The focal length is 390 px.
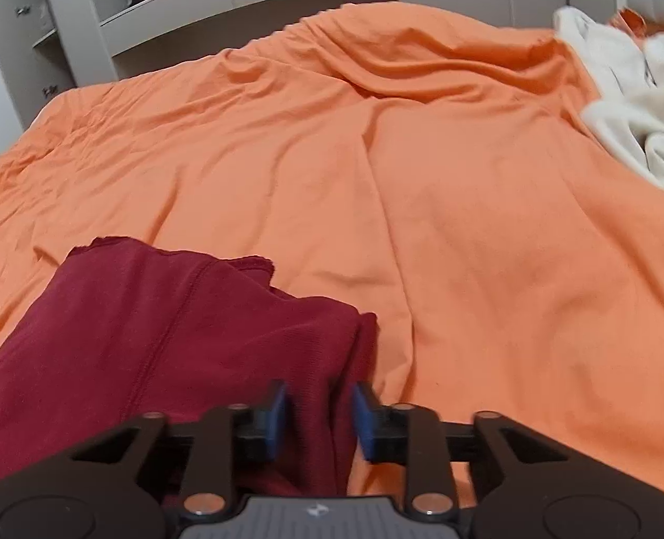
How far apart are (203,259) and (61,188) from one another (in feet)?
2.01

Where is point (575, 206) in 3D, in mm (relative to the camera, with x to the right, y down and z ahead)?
(164, -45, 224)

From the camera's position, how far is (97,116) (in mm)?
982

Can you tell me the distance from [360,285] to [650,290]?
0.642 ft

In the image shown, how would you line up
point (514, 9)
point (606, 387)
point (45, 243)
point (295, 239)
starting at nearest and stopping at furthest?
point (606, 387) → point (295, 239) → point (45, 243) → point (514, 9)

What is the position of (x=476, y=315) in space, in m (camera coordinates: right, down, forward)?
(0.083, 0.025, 0.213)

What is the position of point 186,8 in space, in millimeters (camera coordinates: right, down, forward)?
(-630, -1189, 1363)

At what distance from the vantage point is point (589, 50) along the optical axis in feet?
1.53

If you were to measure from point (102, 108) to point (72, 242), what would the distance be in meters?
0.87

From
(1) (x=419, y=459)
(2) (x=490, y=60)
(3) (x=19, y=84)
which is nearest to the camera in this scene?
(1) (x=419, y=459)

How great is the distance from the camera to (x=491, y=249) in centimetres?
23.1

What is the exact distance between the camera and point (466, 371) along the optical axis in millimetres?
189

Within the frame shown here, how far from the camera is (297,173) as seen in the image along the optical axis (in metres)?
0.40

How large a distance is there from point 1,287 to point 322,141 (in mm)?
484

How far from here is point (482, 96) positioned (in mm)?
497

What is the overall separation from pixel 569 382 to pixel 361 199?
219 mm

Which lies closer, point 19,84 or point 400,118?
point 400,118

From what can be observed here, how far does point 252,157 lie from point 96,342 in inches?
12.95

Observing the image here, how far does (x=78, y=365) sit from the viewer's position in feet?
0.57

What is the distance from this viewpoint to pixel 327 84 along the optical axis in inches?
25.22

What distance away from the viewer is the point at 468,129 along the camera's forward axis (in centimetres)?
37.7

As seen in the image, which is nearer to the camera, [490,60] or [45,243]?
[45,243]

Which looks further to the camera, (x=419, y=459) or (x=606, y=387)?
(x=606, y=387)
